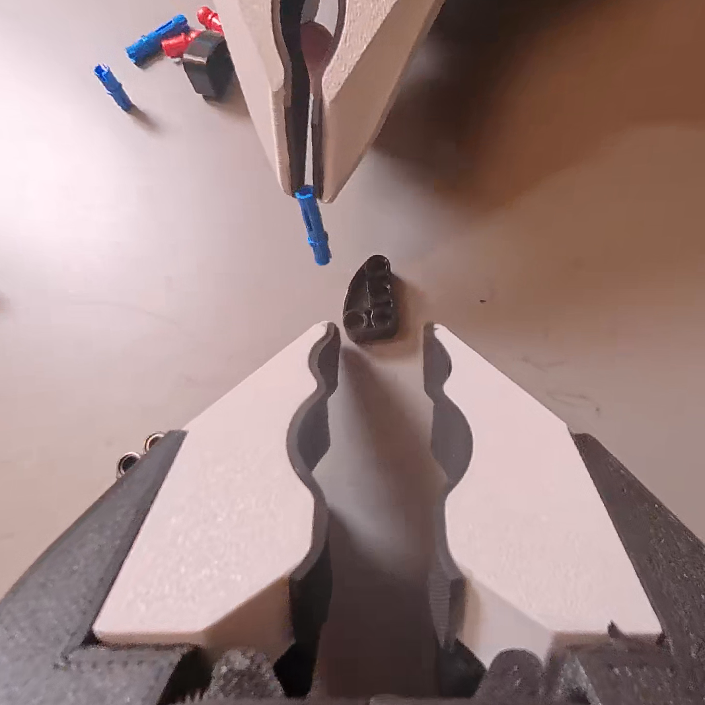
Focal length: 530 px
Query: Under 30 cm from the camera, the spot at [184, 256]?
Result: Yes.
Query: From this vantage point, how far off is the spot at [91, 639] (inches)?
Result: The spot at [91, 639] sits about 2.5 in away.
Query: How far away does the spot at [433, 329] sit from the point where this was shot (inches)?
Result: The camera is 5.0 in from the spot at [433, 329].
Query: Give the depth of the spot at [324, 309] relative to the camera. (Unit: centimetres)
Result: I'd say 16.3 cm.
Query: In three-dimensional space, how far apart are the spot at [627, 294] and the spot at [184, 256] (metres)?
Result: My estimate is 0.136 m.
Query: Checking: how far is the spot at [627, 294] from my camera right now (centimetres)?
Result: It's about 15.4 cm away.
